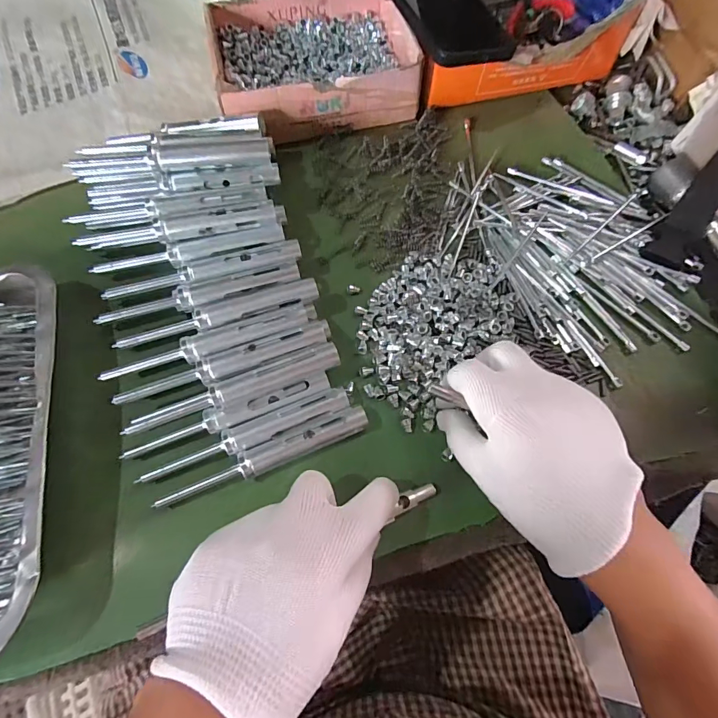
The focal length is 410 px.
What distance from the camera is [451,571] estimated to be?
0.387m

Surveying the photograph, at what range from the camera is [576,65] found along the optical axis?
1.255 ft

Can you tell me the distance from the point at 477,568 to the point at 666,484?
177 mm

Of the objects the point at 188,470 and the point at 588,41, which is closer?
the point at 188,470

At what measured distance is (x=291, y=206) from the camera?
360mm

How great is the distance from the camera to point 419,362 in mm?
304

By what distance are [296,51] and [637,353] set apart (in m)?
0.412

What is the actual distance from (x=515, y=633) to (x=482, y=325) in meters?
0.282

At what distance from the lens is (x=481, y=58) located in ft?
1.109

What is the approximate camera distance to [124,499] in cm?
27.1

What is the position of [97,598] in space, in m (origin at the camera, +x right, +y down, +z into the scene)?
(-0.159, 0.146, 0.251)

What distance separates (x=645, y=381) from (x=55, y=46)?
636 mm

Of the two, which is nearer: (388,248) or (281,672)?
(281,672)

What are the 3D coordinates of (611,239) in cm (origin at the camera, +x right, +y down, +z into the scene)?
(20.3, -9.6, 33.2)

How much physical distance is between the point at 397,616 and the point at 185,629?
0.279m

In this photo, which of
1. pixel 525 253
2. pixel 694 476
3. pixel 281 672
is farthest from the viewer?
pixel 525 253

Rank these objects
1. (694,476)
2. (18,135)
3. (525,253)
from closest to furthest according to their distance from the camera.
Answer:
1. (694,476)
2. (525,253)
3. (18,135)

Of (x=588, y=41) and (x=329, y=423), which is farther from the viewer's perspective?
(x=588, y=41)

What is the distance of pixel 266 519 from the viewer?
0.698ft

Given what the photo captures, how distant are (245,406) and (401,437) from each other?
0.110 metres

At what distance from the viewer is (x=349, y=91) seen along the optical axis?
1.144 feet

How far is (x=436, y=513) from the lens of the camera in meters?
0.273

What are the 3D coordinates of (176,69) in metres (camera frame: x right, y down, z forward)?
(-0.185, -0.293, 0.418)
